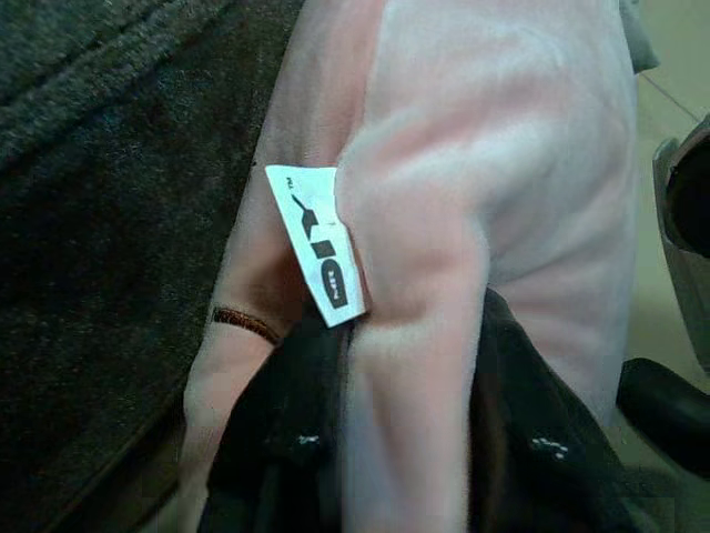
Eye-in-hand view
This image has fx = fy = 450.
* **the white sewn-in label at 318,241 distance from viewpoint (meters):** 0.081
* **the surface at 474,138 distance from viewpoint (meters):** 0.091
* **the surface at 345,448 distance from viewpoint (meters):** 0.072
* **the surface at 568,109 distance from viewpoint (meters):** 0.108
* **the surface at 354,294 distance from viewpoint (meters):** 0.082
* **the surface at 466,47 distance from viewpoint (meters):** 0.100
